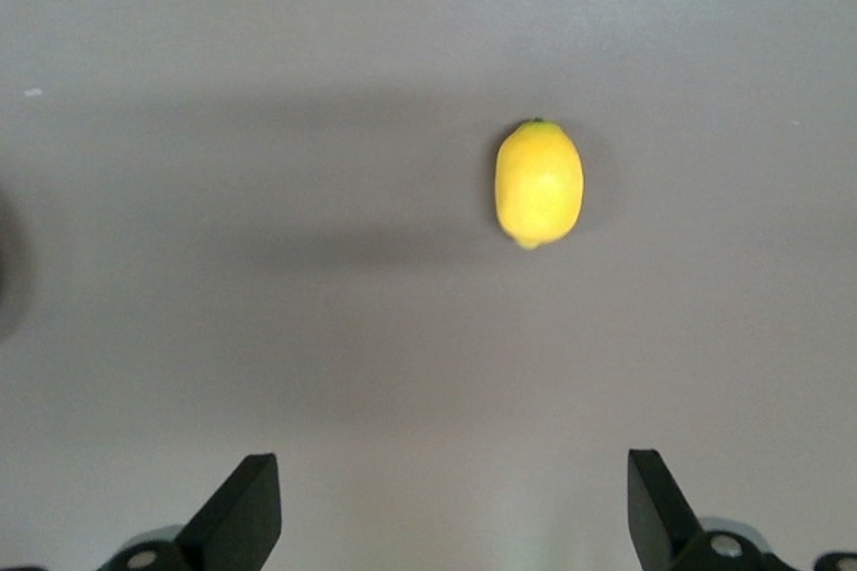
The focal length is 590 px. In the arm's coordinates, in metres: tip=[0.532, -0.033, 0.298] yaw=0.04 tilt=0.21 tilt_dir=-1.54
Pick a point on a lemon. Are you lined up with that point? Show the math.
Lemon: at (538, 161)
Spot straight below the gripper: (475, 197)
Error right in the image ≈ 0.043 m
Error up in the image ≈ 0.036 m
Image right, in the arm's axes = (cos(yaw), sin(yaw)) = (cos(0.04), sin(0.04)) = (0.999, 0.040)
Image up, in the arm's axes = (-sin(yaw), cos(yaw)) = (-0.040, 0.999)
Move = error right × image right + error up × image up = 0.043 × (0.999, 0.040) + 0.036 × (-0.040, 0.999) = (0.042, 0.038) m
Goal = tip + move = (0.532, -0.033) + (0.042, 0.038) = (0.574, 0.005) m
Distance to move = √(0.042² + 0.038²) = 0.057 m
Lined up (within 0.02 m)? 0.057 ≥ 0.02, so no
